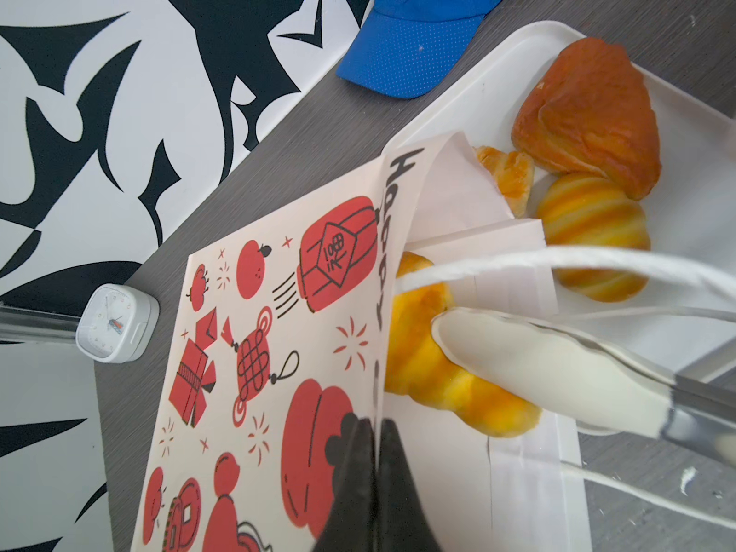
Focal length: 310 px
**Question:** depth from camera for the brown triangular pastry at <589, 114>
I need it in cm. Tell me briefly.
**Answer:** The brown triangular pastry at <589, 114> is at a depth of 22.4 centimeters.

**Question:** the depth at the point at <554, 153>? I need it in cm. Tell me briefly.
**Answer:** The range from the camera to the point at <554, 153> is 24.8 centimeters.

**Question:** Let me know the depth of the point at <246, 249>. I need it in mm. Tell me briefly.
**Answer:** The point at <246, 249> appears at a camera distance of 203 millimeters.

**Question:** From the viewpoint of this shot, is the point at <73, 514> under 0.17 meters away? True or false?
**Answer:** False

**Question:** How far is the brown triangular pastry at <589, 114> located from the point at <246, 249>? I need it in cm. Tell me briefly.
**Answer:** distance from the brown triangular pastry at <589, 114> to the point at <246, 249> is roughly 26.6 centimeters

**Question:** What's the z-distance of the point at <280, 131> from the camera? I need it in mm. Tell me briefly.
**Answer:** In camera coordinates, the point at <280, 131> has a depth of 443 millimeters.

